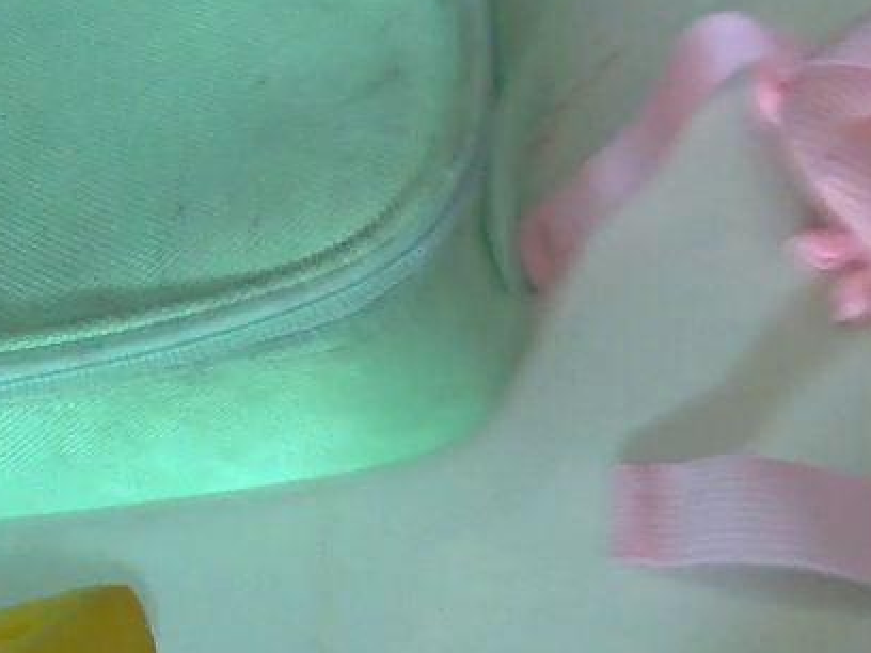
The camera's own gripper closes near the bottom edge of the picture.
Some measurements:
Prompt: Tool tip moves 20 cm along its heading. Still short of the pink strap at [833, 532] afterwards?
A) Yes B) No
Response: B)

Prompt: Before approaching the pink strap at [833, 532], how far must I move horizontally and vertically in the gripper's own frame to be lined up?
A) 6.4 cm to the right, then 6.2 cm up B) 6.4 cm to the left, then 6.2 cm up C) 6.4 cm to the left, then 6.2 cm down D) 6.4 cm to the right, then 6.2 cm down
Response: D)

